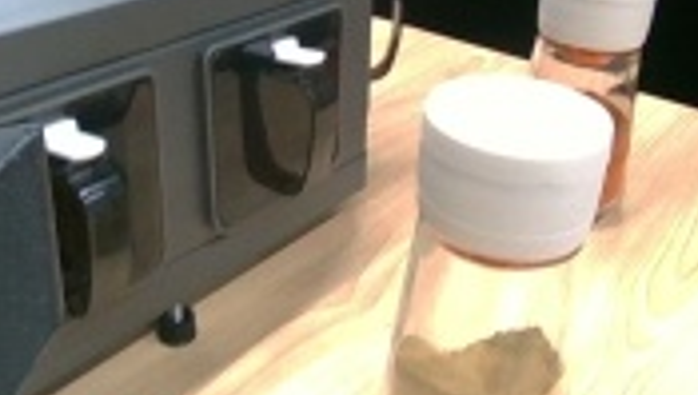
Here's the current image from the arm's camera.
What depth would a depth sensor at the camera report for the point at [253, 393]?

12.2 in

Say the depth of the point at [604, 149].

8.5 in

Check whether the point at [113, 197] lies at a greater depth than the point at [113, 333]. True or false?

False

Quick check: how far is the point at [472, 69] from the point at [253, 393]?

15.9 in

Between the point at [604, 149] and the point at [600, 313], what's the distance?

6.8 in

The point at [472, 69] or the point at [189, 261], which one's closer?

The point at [189, 261]

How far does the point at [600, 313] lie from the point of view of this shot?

14.7 in

